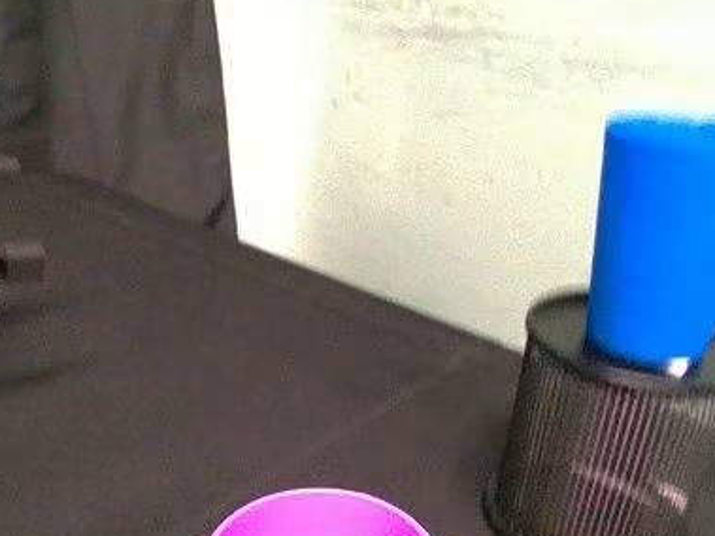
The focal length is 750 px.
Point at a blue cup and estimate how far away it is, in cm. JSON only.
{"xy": [689, 185], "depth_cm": 24.0}
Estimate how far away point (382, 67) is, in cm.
83.7
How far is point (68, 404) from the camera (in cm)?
42.0
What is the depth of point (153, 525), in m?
0.332
